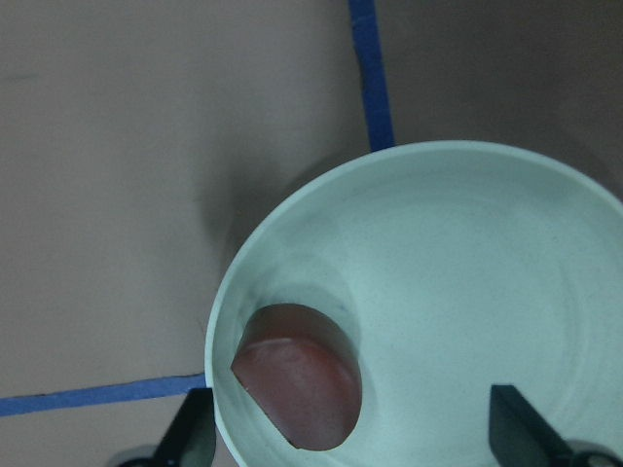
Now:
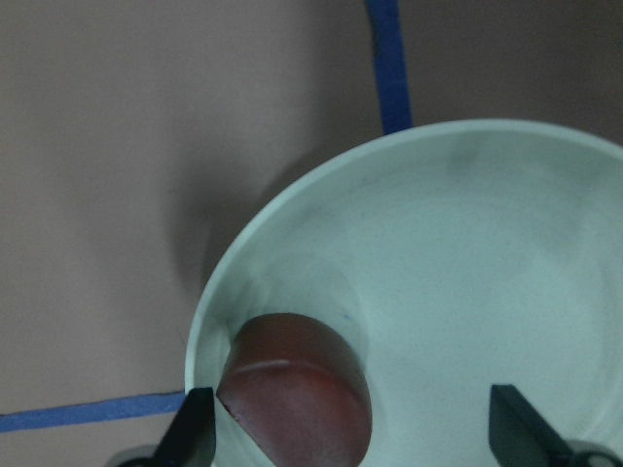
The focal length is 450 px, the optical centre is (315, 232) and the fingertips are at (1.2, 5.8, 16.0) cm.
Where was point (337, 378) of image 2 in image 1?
[331, 355]
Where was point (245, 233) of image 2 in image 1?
[256, 234]
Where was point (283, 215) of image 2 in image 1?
[287, 218]
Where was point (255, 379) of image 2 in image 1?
[263, 354]
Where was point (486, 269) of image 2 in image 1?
[460, 267]
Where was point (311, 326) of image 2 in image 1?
[312, 314]
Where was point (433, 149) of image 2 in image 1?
[410, 164]
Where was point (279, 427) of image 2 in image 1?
[283, 396]
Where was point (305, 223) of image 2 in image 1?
[306, 226]
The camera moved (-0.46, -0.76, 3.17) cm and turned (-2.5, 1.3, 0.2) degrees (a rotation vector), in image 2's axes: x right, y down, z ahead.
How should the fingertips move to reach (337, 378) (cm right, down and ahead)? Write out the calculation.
In image 1: (331, 355)
Lens distortion: small
Corrected for the turn = (331, 355) rotated by (2.5, -1.3, -0.2) degrees = (321, 334)
Parallax in y = 334 − 378 = -44 px
Pixels from centre = 334 − 232 = 102 px
Depth = (focal length × move down − pixels from centre × move ahead) ÷ parallax = (450 × (-0.76) − 102 × 3.17) ÷ (-44) = (-342 − 323.34) ÷ (-44) = -665.34 ÷ (-44) = 15.1 cm
Right of the camera = (x − centre x) × depth ÷ focal length = (337 − 315) × 15.1 ÷ 450 = 0.7 cm
Down from the camera = (y − centre y) × depth ÷ focal length = (378 − 232) × 15.1 ÷ 450 = 4.9 cm
From the fingertips = (right, down, depth) − fingertips = (0.7, 4.9, 15.1) − (1.2, 5.8, 16.0) = (-0.5, -0.9, -0.9) cm
Between the fingers? maybe
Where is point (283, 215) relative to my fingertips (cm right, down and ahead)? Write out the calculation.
In image 1: (287, 218)
Lens distortion: small
Corrected for the turn = (287, 218) rotated by (2.5, -1.3, -0.2) degrees = (277, 198)
Parallax in y = 198 − 215 = -17 px
Pixels from centre = 198 − 232 = -34 px
Depth = (focal length × move down − pixels from centre × move ahead) ÷ parallax = (450 × (-0.76) − (-34) × 3.17) ÷ (-17) = (-342 − (-107.78)) ÷ (-17) = -234.22 ÷ (-17) = 13.8 cm
Right of the camera = (x − centre x) × depth ÷ focal length = (283 − 315) × 13.8 ÷ 450 = -1.0 cm
Down from the camera = (y − centre y) × depth ÷ focal length = (215 − 232) × 13.8 ÷ 450 = -0.5 cm
From the fingertips = (right, down, depth) − fingertips = (-1.0, -0.5, 13.8) − (1.2, 5.8, 16.0) = (-2.2, -6.3, -2.2) cm
Between the fingers? no
